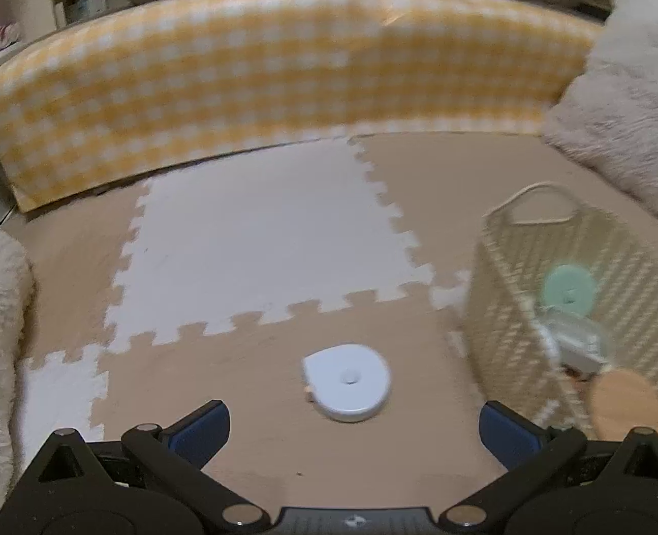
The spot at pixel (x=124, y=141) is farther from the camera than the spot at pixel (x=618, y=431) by 27.5 cm.
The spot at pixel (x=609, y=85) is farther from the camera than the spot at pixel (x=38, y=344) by 10.1 cm.
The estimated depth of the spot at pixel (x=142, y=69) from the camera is 36.7 cm.
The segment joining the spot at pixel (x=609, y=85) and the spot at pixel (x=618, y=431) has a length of 48.6 cm.
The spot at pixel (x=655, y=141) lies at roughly 34.1 cm from the camera.
